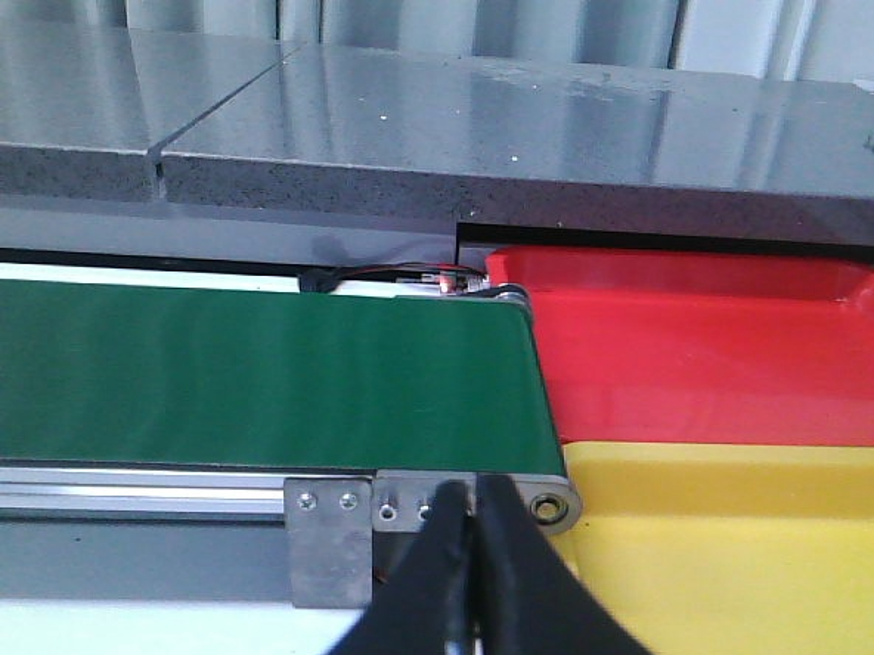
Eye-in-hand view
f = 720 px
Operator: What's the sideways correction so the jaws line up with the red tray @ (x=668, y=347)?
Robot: right 14.4 cm
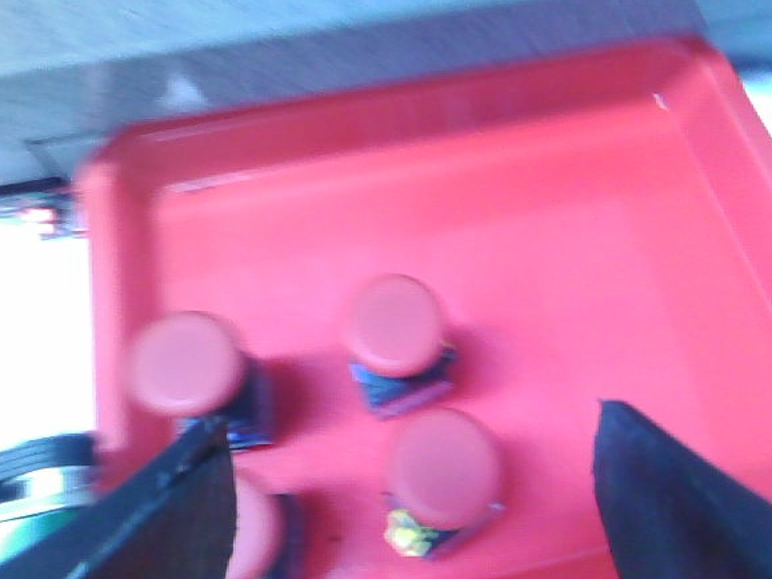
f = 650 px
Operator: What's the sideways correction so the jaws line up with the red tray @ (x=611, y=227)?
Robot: right 10.4 cm
